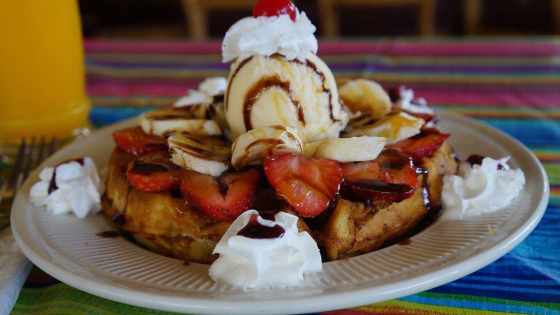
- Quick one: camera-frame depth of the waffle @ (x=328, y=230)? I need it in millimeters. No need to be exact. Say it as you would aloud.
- three hundred eighty-four millimetres
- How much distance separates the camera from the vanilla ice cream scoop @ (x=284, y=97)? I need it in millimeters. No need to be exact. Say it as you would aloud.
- four hundred twenty millimetres
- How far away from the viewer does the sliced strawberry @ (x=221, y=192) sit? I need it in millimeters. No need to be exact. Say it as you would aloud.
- three hundred eighty-four millimetres
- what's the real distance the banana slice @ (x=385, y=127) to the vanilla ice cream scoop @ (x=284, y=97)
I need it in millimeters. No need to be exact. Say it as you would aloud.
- fifty-five millimetres
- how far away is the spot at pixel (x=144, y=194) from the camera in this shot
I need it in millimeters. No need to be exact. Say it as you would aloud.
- four hundred five millimetres
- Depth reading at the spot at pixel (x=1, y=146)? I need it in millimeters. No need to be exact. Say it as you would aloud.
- five hundred sixty-seven millimetres
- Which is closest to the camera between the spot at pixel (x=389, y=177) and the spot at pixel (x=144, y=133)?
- the spot at pixel (x=389, y=177)
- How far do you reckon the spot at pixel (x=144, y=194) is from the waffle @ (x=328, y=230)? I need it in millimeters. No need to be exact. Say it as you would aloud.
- ninety-five millimetres
